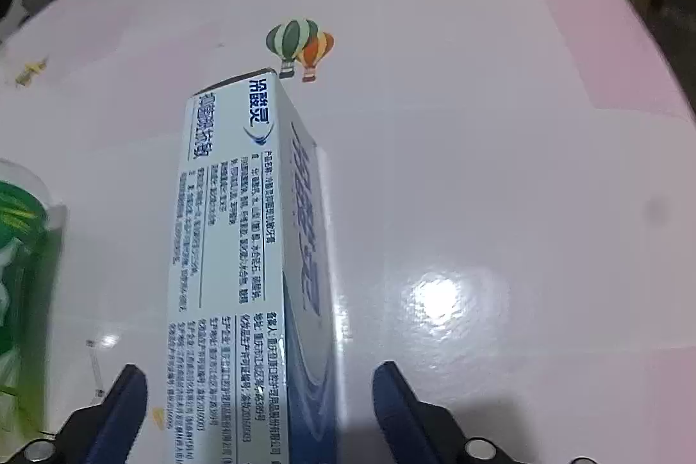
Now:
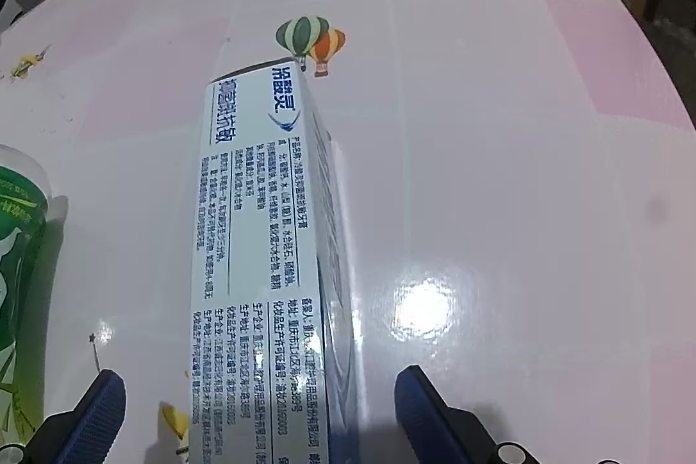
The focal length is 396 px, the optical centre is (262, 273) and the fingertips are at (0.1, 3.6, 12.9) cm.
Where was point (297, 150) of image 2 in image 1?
[269, 165]
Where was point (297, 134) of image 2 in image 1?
[269, 148]
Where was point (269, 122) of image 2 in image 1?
[244, 136]
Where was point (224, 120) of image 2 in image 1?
[202, 134]
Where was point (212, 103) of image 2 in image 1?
[192, 117]
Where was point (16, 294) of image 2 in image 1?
[18, 301]
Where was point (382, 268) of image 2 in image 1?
[364, 270]
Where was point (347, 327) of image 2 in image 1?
[325, 333]
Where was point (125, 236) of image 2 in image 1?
[120, 242]
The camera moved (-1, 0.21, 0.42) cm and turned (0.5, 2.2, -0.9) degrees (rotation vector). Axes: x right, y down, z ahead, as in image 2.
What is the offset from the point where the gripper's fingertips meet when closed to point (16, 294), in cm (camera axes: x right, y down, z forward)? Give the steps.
Same point in image 1: (18, 301)
Lens distortion: too large to triangulate
Estimated depth: about 15.3 cm
Right of the camera: about -11.0 cm
Down from the camera: about 1.0 cm
Offset = (right, down, depth) - fingertips = (-11.0, 1.0, 15.3) - (0.1, 3.6, 12.9) = (-11.1, -2.6, 2.4) cm
Between the fingers? no
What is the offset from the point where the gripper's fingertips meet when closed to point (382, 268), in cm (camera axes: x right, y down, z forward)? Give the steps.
Same point in image 1: (364, 270)
Lens distortion: small
Without the rotation = (364, 270) rotated by (-0.5, -2.2, 0.9) degrees = (348, 275)
Parallax in x = 348 - 382 = -34 px
Pixels from centre = 348 - 262 = 86 px
Depth = (focal length * move right - pixels from centre * move ahead) / parallax = (396 * (-1) - 86 * 0.42) / (-34) = (-396 - 36.12) / (-34) = -432.12 / (-34) = 12.7 cm
Right of the camera: about 4.0 cm
Down from the camera: about -0.2 cm
Offset = (right, down, depth) - fingertips = (4.0, -0.2, 12.7) - (0.1, 3.6, 12.9) = (3.9, -3.8, -0.2) cm
Between the fingers? no
